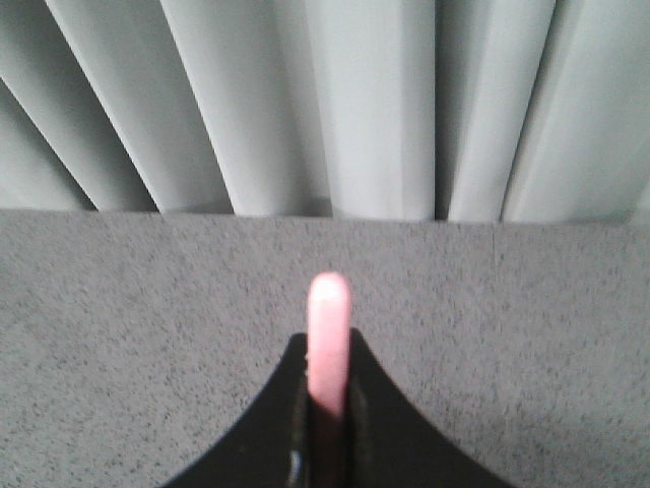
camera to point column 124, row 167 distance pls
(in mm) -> 487 mm
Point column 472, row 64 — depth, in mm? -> 336 mm
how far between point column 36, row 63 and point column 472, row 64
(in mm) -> 330 mm
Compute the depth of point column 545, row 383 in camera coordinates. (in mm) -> 323 mm
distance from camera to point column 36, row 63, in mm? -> 394 mm
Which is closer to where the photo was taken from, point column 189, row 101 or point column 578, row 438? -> point column 578, row 438
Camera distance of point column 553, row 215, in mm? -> 408 mm
